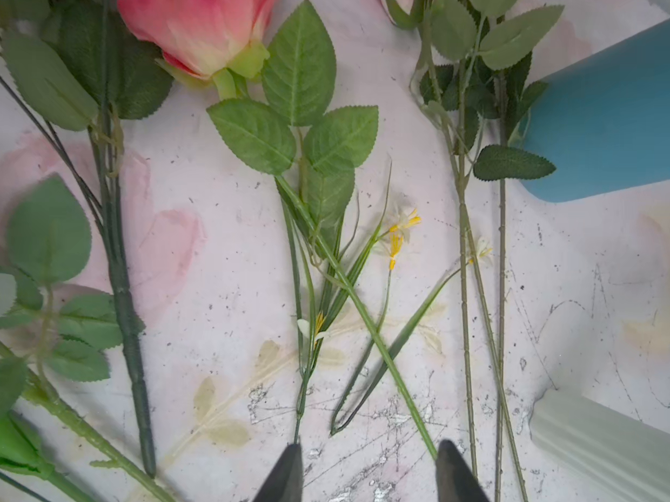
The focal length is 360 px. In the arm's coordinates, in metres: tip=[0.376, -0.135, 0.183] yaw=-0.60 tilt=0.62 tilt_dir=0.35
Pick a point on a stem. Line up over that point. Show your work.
Stem: pixel (286, 189)
Where the gripper would land: (278, 342)
Offset right in the picture ≈ 0.001 m
Offset up in the picture ≈ 0.093 m
Picture right, in the arm's axes = (cos(yaw), sin(yaw)) = (cos(-0.60), sin(-0.60)) = (0.825, -0.565)
Picture up, in the arm's axes = (-sin(yaw), cos(yaw)) = (0.565, 0.825)
Move = offset right * picture right + offset up * picture up = 0.001 * (0.825, -0.565) + 0.093 * (0.565, 0.825) = (0.053, 0.076) m
Goal = tip + move = (0.376, -0.135) + (0.053, 0.076) = (0.429, -0.059) m
Length of the move = sqrt(0.053^2 + 0.076^2) = 0.093 m
Lined up already (within 0.02 m)? 0.093 >= 0.02, so no
